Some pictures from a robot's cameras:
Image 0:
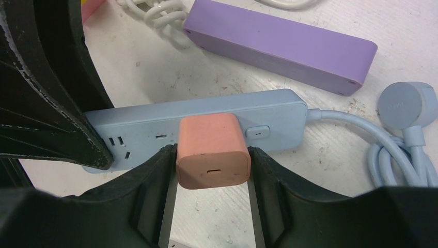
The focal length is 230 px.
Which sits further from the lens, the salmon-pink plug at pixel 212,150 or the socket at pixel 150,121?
socket

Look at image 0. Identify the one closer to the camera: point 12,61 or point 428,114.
point 12,61

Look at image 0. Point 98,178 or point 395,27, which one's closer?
point 395,27

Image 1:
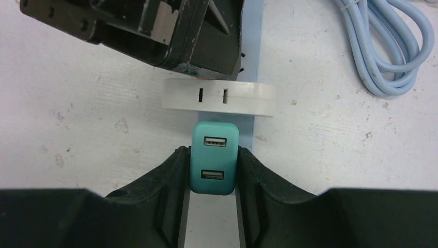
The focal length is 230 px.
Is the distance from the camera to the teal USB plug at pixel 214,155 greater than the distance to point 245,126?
No

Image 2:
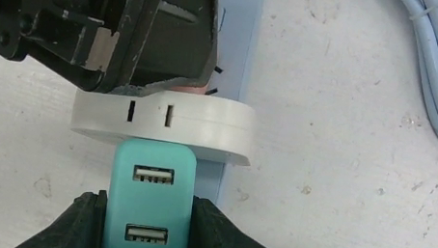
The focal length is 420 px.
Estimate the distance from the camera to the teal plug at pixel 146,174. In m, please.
0.125

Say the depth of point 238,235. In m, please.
0.105

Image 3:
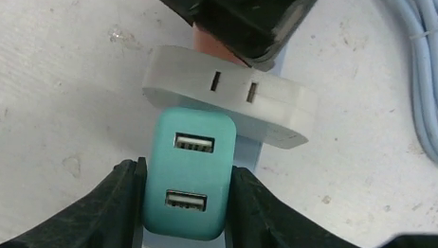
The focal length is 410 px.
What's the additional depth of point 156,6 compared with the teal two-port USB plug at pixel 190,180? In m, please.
0.123

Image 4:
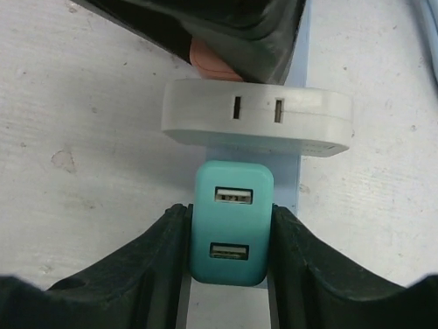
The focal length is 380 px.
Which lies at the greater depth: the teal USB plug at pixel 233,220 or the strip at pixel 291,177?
strip

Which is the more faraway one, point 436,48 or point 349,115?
point 436,48

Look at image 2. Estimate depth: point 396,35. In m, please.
0.276

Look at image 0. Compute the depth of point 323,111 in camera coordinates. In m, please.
0.194

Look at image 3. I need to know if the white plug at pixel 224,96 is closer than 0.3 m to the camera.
Yes

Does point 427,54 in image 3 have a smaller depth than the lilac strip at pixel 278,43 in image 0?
No

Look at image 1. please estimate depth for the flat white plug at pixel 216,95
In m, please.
0.124

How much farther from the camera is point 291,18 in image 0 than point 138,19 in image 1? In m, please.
0.172

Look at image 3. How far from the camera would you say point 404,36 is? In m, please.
0.295

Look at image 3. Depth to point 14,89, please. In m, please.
0.222

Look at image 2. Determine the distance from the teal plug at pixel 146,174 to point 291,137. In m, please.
0.147

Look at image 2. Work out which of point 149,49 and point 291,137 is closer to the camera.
point 149,49

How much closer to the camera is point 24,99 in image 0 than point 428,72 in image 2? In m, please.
0.144

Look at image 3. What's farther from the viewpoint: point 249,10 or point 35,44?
point 35,44

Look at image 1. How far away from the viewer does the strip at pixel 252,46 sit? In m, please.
0.179

